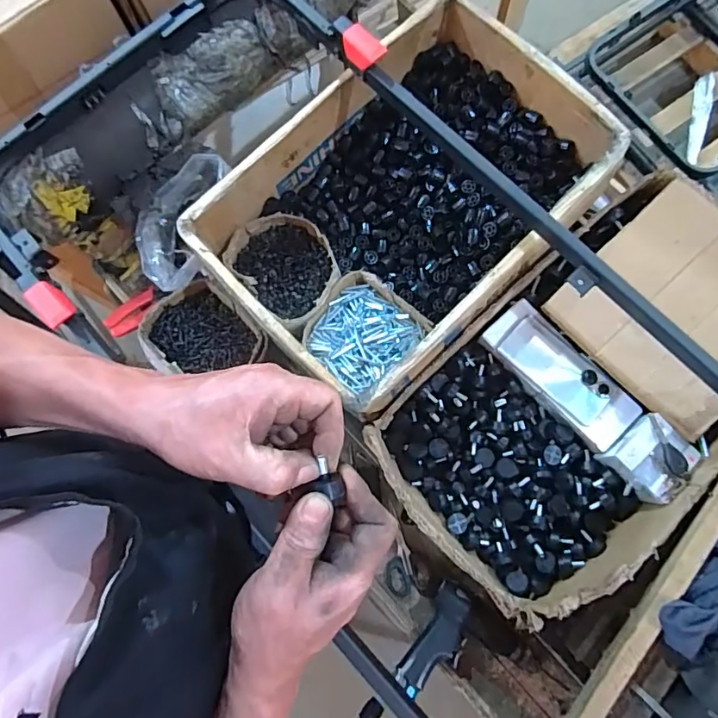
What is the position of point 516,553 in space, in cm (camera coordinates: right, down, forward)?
(21.8, 26.5, 70.2)

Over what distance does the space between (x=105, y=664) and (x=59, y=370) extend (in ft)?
0.603

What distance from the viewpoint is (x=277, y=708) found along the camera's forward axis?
0.340 meters

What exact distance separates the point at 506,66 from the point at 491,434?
535mm

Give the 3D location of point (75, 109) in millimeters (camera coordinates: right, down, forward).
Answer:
(-367, -327, 681)

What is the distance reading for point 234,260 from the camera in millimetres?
773

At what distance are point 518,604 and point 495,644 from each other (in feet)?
0.617

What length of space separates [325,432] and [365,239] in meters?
0.499

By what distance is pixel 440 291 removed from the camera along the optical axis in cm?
73.8

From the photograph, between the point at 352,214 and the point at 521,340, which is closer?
the point at 521,340

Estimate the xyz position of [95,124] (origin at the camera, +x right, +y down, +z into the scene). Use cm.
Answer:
(-34.6, -31.2, 69.0)

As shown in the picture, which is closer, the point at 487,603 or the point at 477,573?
the point at 477,573

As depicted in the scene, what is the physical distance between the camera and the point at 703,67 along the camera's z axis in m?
1.526

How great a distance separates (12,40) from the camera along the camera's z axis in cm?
68.8

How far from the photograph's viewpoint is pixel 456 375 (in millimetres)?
725

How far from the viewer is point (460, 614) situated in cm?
72.2

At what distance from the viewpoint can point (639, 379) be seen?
66.8 centimetres

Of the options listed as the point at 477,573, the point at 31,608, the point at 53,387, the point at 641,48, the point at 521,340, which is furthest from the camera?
the point at 641,48

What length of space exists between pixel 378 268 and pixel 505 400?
274 mm

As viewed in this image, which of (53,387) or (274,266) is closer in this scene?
(53,387)

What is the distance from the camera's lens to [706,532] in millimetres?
564

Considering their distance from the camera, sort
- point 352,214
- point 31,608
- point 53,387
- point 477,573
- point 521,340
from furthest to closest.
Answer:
point 352,214 > point 521,340 > point 477,573 > point 53,387 > point 31,608

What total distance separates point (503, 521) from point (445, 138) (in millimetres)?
509
